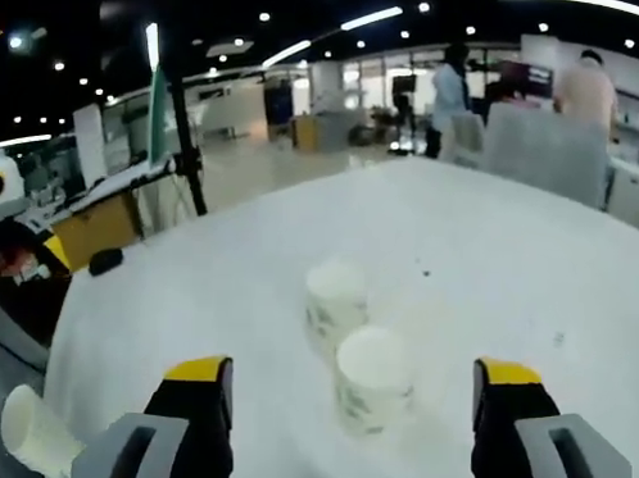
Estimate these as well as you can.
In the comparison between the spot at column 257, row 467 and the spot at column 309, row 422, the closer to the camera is the spot at column 257, row 467.
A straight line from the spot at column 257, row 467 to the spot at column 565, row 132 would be 98 centimetres long.
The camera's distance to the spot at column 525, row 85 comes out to 173 centimetres.
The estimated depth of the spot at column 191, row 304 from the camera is 34 centimetres.
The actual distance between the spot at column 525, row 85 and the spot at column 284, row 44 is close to 471 centimetres.
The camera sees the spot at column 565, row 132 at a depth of 51 centimetres.
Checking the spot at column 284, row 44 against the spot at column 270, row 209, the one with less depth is the spot at column 270, row 209.
